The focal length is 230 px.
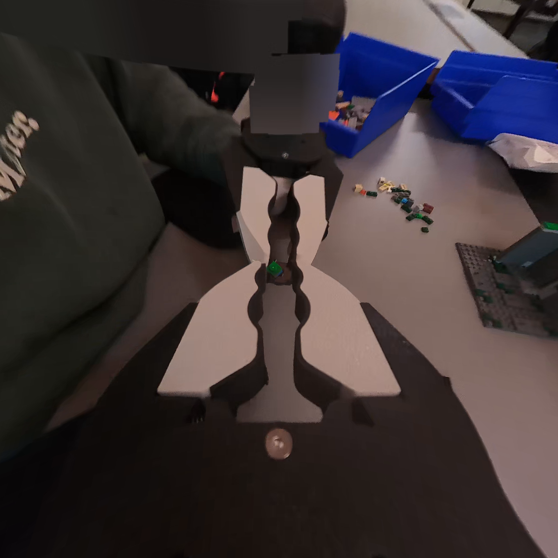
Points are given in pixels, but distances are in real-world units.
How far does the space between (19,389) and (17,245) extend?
0.095 meters

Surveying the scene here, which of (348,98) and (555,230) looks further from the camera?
(348,98)

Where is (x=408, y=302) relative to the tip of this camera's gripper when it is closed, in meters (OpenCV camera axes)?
(0.154, 0.037, 0.135)

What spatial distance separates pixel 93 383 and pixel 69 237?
12.7 centimetres

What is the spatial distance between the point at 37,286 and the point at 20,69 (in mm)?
150

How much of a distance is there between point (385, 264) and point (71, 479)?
323 millimetres

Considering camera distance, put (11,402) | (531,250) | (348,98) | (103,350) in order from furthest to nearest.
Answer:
(348,98), (531,250), (103,350), (11,402)

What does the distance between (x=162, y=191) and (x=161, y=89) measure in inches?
4.68

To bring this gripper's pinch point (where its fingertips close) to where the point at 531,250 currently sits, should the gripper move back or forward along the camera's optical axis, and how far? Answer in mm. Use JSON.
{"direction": "forward", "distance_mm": 145}

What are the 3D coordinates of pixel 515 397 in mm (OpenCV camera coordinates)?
(234, 117, 231)

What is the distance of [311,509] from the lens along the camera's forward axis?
0.041 m

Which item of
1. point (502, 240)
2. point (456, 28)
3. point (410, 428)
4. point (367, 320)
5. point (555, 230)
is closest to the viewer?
point (410, 428)

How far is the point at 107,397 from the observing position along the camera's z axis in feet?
0.203

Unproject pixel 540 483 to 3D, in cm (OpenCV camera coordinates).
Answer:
(22.0, 17.1, 19.6)

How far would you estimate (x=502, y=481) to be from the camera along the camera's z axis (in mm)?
195

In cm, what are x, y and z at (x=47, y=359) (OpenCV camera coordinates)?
(-16.6, 5.7, 16.8)

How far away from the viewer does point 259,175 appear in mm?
185

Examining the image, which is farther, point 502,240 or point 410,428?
point 502,240

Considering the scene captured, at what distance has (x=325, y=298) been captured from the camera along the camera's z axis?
9.7 centimetres

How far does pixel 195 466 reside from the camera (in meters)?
0.046

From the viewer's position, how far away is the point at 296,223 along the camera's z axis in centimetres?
17.7

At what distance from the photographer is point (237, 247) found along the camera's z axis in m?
0.301

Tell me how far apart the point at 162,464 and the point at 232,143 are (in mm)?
206

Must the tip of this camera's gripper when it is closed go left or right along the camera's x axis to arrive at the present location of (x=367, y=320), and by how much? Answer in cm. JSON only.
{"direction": "right", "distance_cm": 3.3}

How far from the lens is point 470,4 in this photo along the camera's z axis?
2.731 m

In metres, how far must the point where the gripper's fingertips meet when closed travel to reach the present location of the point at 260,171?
0.089
